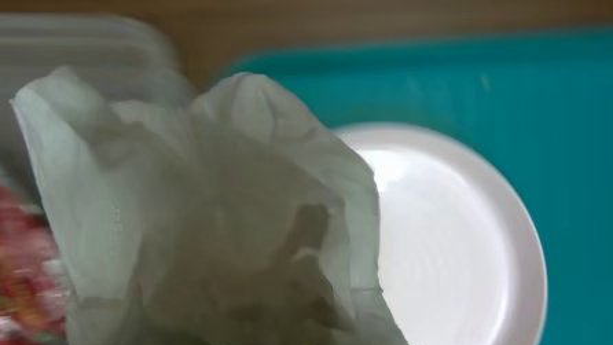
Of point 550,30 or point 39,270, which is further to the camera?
point 550,30

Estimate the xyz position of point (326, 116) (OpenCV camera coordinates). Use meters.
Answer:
(0.012, -0.036, 0.286)

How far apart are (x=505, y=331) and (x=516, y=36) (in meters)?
0.186

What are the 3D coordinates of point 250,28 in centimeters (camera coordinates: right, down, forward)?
(-3.7, -9.4, 28.8)

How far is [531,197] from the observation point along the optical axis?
29.2cm

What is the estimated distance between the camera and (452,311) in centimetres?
28.5

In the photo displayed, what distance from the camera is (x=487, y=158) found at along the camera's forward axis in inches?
11.43

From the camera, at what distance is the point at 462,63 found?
0.285m

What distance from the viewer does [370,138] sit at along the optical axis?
26.9 centimetres

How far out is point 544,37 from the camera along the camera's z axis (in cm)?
29.3

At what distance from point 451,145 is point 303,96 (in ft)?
0.311

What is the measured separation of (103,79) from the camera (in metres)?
0.281

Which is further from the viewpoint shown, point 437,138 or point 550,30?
point 550,30

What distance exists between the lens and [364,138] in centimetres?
26.8

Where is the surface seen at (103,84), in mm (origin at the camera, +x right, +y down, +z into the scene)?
(-132, -57, 281)

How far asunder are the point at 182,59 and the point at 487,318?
253 millimetres

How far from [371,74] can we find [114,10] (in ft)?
0.569

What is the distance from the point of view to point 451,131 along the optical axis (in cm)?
28.9

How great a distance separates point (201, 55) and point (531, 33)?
0.213m

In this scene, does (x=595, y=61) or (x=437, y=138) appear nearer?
(x=437, y=138)

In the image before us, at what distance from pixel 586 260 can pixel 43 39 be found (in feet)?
1.243
